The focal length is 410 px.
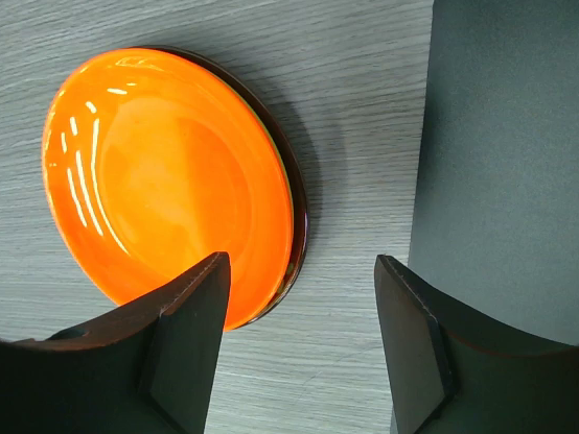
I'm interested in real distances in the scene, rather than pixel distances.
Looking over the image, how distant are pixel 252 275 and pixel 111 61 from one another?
0.397 feet

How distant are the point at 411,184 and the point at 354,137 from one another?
35 mm

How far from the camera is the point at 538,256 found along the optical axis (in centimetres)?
18.1

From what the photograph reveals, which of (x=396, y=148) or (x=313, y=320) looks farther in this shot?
(x=313, y=320)

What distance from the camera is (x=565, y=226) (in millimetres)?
173

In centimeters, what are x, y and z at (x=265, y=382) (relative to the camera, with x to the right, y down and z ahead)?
(-1.5, 10.7, 26.7)

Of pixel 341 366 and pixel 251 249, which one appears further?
pixel 341 366

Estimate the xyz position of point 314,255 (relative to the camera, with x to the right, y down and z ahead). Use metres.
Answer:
(0.014, 0.021, 0.223)

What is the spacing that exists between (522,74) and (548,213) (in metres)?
0.061

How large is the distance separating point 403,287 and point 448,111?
0.104m

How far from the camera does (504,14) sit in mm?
156

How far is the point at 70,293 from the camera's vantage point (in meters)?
0.305

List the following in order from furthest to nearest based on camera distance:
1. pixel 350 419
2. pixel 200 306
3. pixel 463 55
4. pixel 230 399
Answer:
pixel 230 399 → pixel 350 419 → pixel 463 55 → pixel 200 306

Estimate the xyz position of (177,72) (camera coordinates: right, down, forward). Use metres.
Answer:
(-0.049, -0.063, 0.180)

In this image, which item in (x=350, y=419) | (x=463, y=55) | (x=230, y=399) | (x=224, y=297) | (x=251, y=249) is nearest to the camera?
(x=224, y=297)

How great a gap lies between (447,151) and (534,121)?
1.43 inches

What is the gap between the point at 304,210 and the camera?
19.6 centimetres

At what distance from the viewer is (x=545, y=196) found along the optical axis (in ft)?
0.564

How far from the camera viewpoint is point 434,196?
18.9 cm

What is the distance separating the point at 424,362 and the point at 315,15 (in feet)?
0.515

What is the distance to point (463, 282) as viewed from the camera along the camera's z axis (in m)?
0.198

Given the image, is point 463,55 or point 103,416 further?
point 463,55

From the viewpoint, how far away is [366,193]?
7.90 inches
